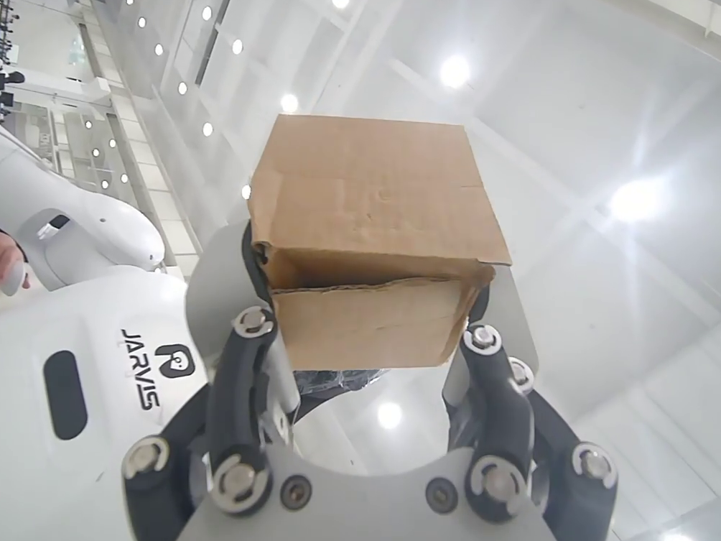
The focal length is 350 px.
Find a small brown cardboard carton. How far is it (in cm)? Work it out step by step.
Pixel: (378, 237)
Endpoints: (254, 244), (502, 235)
Apparent size = sqrt((502 - 254)**2 + (244 - 235)**2) = 248 px
True size ~ 7.3 cm
Depth = focal length * true size / apparent size = 350 * 7.3 / 248 = 10.3 cm
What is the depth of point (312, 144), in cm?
12.6
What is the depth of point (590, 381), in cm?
280.0
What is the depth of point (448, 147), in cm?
12.9
